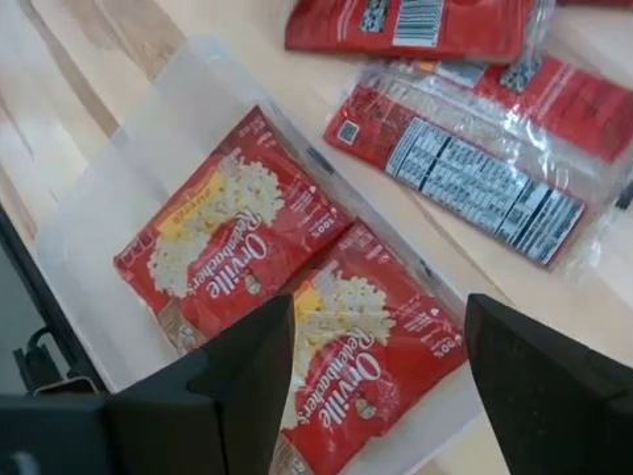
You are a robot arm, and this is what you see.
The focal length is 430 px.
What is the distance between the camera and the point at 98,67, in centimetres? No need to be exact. Around 37cm.
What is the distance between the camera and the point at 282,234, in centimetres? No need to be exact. Around 27cm.
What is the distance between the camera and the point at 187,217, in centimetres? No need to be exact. Around 30cm.
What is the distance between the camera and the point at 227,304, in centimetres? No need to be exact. Around 28cm.
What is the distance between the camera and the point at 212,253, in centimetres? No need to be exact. Around 29cm.
